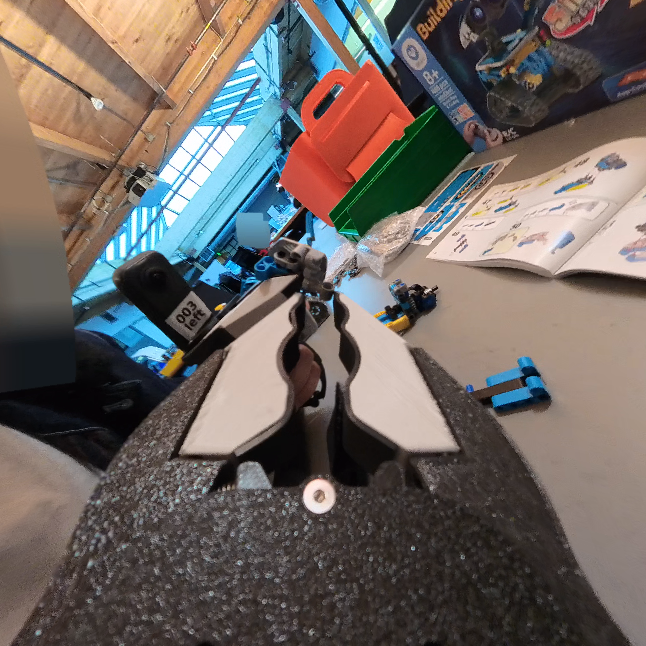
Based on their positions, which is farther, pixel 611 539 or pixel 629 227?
pixel 629 227

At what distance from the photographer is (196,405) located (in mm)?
74

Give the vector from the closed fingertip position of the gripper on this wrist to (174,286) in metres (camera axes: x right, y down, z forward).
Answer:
(-0.135, -0.018, 0.095)

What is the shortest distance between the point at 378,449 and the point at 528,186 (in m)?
0.374

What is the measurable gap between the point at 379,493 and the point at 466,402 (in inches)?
1.51

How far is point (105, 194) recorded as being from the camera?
4210 mm

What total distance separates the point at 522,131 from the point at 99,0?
4.274m

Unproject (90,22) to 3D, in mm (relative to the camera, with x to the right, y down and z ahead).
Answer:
(-2088, -2702, 2436)

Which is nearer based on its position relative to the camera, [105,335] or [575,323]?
[575,323]

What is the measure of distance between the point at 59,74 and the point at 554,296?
446.8cm

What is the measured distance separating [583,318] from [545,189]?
0.161 m

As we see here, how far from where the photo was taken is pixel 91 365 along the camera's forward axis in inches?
12.69

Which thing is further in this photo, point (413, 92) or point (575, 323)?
point (413, 92)

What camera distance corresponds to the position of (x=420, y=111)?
0.882m

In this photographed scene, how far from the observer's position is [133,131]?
4034 mm

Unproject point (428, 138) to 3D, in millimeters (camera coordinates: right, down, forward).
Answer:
(194, -341, 500)

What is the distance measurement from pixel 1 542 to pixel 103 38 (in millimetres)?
4257

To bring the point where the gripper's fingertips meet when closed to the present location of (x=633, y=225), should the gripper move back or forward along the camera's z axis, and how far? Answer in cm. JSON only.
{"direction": "forward", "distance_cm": 2.4}

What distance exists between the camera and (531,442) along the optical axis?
0.155 meters

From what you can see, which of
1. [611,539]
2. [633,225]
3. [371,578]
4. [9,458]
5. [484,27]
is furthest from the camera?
[484,27]

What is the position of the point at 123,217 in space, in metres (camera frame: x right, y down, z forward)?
(-3.288, -1.743, 4.478)

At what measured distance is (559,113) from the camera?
0.338 meters

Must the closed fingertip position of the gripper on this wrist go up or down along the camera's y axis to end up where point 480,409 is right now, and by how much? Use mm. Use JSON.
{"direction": "down", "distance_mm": 38}

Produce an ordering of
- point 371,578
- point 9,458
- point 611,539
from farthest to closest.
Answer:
point 9,458
point 611,539
point 371,578

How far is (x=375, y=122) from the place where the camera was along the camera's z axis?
0.680m

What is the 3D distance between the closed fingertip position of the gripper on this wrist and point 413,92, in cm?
144.2

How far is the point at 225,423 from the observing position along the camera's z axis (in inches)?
2.73
